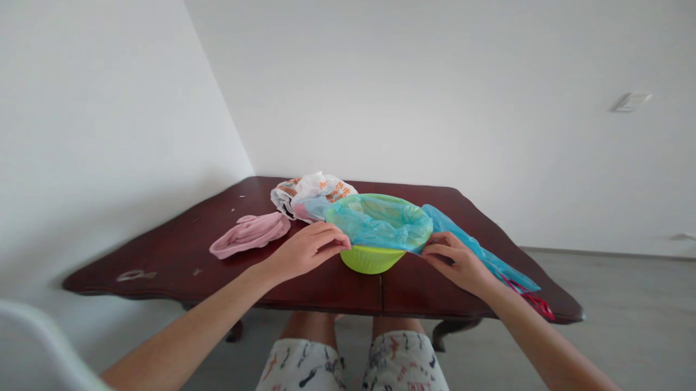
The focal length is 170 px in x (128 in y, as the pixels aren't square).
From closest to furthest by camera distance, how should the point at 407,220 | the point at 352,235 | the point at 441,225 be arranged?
1. the point at 352,235
2. the point at 407,220
3. the point at 441,225

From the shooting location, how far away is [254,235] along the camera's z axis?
56.7cm

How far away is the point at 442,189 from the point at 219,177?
4.104 feet

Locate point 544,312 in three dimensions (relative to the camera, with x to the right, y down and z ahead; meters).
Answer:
(0.490, 0.390, 0.388)

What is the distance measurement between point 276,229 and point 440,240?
1.649 ft

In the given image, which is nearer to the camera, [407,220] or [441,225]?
[407,220]

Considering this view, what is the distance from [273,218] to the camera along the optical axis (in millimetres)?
612

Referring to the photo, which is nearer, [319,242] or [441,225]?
[319,242]

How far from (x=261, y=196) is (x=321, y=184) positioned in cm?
63.0

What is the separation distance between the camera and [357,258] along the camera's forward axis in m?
0.474

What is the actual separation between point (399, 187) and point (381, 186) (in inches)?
4.94

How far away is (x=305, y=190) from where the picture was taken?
2.218ft

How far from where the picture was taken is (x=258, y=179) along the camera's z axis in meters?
1.249

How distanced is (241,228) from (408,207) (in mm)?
526

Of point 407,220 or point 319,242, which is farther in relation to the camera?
point 407,220

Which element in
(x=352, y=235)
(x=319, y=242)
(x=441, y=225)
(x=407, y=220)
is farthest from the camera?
(x=441, y=225)

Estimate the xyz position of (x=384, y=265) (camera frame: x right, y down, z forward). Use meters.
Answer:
(0.106, 0.262, 0.478)

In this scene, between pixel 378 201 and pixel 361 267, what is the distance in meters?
0.248

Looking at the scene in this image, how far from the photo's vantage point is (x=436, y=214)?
676mm

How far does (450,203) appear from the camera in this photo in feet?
3.005

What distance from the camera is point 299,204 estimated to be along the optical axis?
652 millimetres

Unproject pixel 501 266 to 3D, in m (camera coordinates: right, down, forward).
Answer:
(0.470, 0.290, 0.485)

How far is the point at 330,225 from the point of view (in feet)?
1.084
